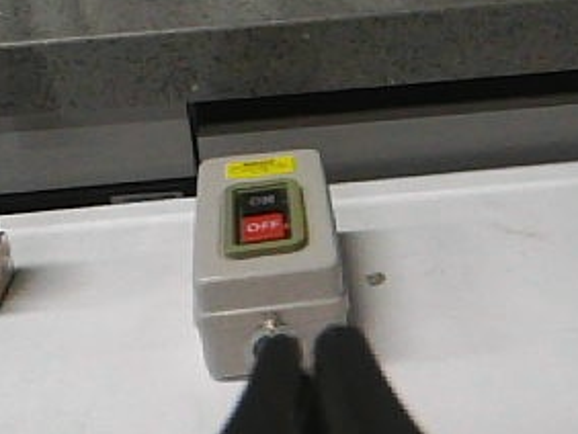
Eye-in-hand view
[request] Is it the case that pixel (538, 400) lies farther from the camera than pixel (372, 103)?
A: Yes B: No
[reply] B
[request] Is it the case that pixel (501, 412) lies farther from the camera than pixel (156, 15)?
A: Yes B: No
[reply] B
[request] Is it the case that pixel (460, 50) lies farther from the camera than pixel (406, 322)?
A: No B: Yes
[reply] B
[request] So how far is pixel (156, 15) from pixel (244, 46)?
A: 18.5 centimeters B: 5.3 centimeters C: 9.9 centimeters
[reply] B
